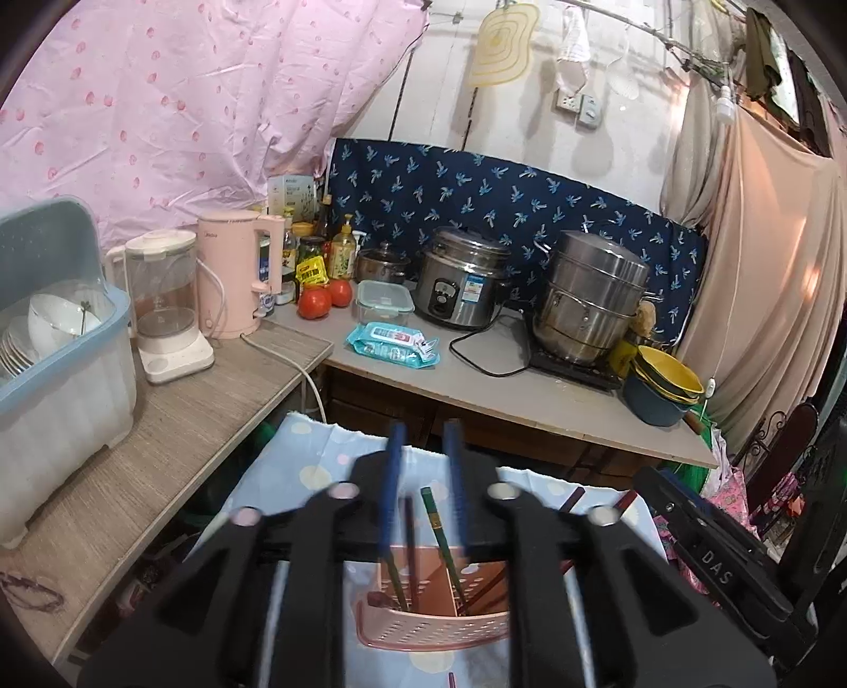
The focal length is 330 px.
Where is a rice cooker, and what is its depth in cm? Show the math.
Location: (461, 281)
Opposite edges: (447, 327), (472, 233)
Apparent size = sqrt((472 - 447)^2 + (327 - 233)^2) = 97 px
Physical size: about 26.8 cm
Depth = focal length * physical size / apparent size = 330 * 26.8 / 97 = 91.2 cm
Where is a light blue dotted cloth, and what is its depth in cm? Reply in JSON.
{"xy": [297, 477], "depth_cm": 39.8}
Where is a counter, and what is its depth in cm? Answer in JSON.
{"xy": [503, 392], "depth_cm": 69.4}
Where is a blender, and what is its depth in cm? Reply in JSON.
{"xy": [164, 307], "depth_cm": 41.4}
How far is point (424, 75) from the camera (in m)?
0.943
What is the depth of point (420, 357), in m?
0.701
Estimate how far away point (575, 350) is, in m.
0.790
